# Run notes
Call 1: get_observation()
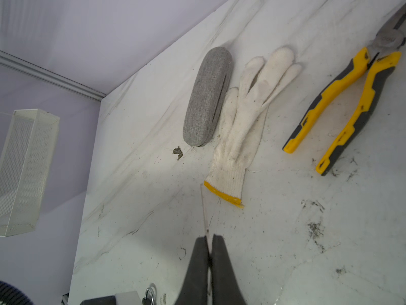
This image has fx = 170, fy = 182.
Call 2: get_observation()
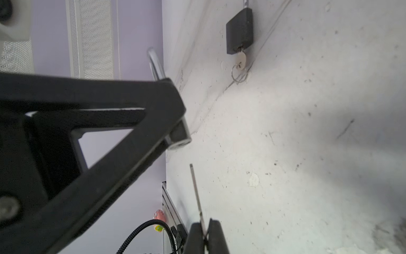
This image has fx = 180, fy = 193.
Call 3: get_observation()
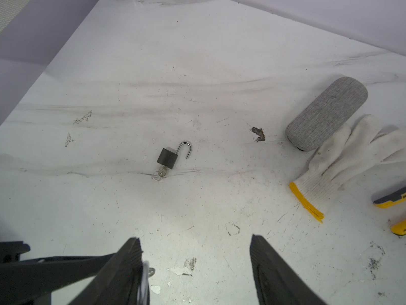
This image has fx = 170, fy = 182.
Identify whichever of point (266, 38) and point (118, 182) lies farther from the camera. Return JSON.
{"estimate": "point (266, 38)"}
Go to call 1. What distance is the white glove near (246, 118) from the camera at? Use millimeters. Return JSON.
{"estimate_mm": 228}
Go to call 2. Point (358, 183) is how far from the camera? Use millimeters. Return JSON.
{"estimate_mm": 93}
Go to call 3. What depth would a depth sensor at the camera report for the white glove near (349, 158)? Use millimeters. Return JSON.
{"estimate_mm": 297}
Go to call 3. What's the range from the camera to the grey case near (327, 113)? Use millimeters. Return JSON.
{"estimate_mm": 300}
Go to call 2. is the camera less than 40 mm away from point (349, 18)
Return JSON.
{"estimate": false}
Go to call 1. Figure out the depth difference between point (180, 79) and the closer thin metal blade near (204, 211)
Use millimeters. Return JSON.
{"estimate_mm": 111}
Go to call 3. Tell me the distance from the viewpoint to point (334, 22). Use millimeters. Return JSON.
{"estimate_mm": 386}
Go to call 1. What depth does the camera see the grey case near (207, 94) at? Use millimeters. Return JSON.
{"estimate_mm": 268}
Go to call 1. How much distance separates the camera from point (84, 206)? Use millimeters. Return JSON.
{"estimate_mm": 661}
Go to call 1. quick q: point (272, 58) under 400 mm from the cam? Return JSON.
{"estimate": true}
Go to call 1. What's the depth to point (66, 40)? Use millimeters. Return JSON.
{"estimate_mm": 496}
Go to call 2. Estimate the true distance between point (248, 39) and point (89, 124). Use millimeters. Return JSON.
{"estimate_mm": 141}
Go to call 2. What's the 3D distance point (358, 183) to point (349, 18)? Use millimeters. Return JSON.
{"estimate_mm": 82}
